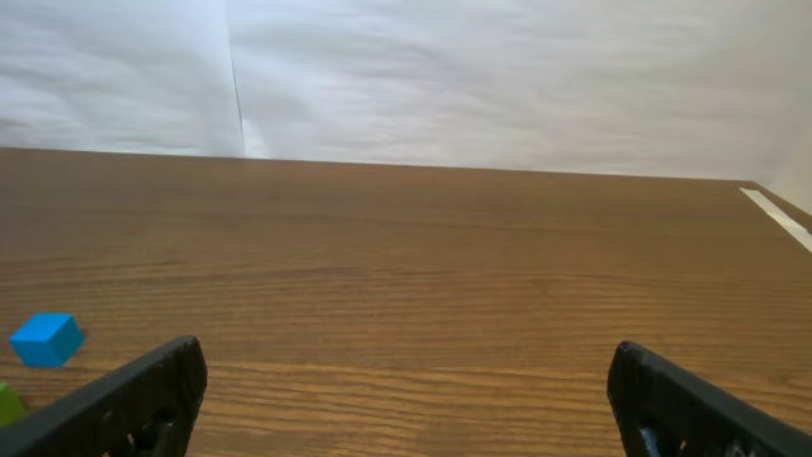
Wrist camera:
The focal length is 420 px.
Question: Could you tell me how far to the left or right the blue cube is from the fingers in centimeters? Count right as positive.
Answer: -25.3

Question: how far ahead of the gripper tips is the blue cube along its axis
Answer in centimeters.
Answer: 14.0

